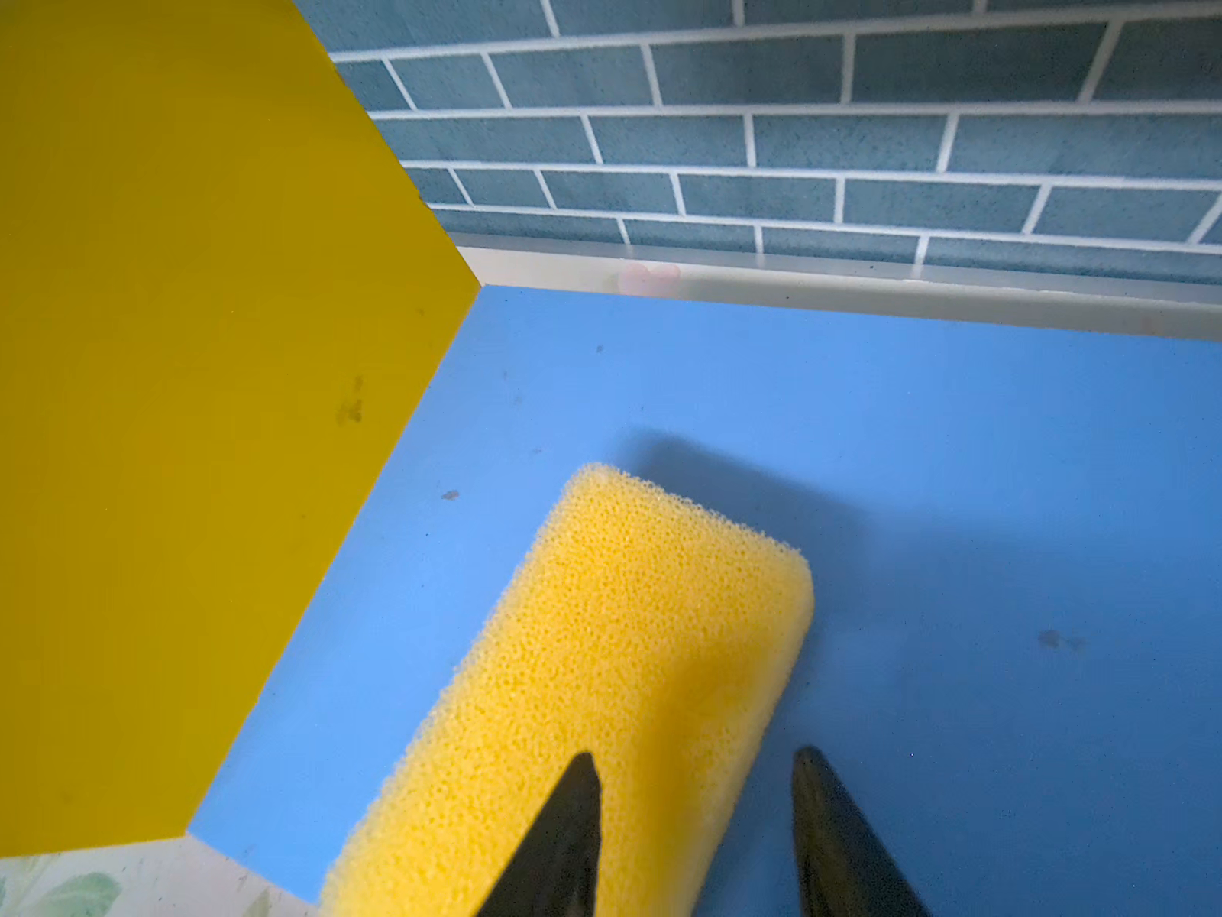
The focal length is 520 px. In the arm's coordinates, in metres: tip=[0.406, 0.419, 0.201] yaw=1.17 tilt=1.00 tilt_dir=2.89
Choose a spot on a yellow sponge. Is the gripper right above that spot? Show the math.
Yellow sponge: pixel (616, 675)
Going straight down, the gripper lands at: (697, 777)
Error right in the picture ~ -0.018 m
Error up in the picture ~ 0.020 m
Picture right, in the arm's axes = (cos(yaw), sin(yaw)) = (cos(1.17), sin(1.17)) = (0.390, 0.921)
Picture up, in the arm's axes = (-sin(yaw), cos(yaw)) = (-0.921, 0.390)
Move = error right * picture right + error up * picture up = -0.018 * (0.390, 0.921) + 0.020 * (-0.921, 0.390) = (-0.025, -0.009) m
Goal = tip + move = (0.406, 0.419) + (-0.025, -0.009) = (0.381, 0.410) m
Length of the move = sqrt((-0.025)**2 + (-0.009)**2) = 0.027 m
Lined up (within 0.02 m)? 0.027 >= 0.02, so no
